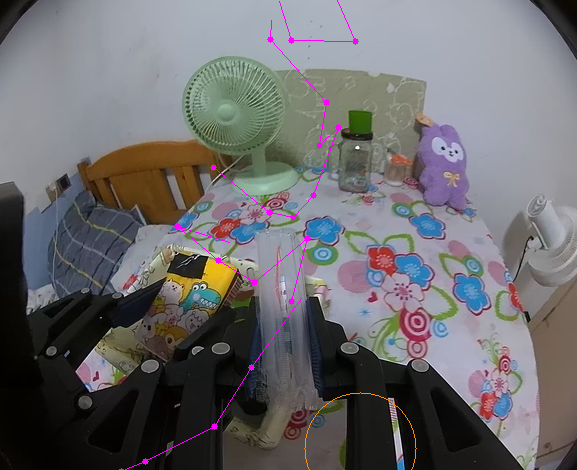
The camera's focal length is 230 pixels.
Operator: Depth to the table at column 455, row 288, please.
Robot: Roughly 29 centimetres from the viewpoint.
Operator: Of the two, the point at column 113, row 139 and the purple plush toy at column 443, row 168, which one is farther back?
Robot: That's the point at column 113, row 139.
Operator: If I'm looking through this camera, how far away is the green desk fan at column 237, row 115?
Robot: 39 centimetres or so.
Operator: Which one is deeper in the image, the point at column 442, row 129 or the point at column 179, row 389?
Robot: That would be the point at column 442, row 129.
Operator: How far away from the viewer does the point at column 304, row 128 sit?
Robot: It's roughly 59 centimetres from the lens.
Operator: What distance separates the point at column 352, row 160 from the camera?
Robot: Looks like 47 centimetres.
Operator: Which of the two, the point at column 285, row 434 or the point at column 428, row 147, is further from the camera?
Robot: The point at column 428, row 147 is further.
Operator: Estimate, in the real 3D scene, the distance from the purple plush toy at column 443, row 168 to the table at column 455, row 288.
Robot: roughly 30 centimetres
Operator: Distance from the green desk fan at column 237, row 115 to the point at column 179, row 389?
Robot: Just about 43 centimetres.
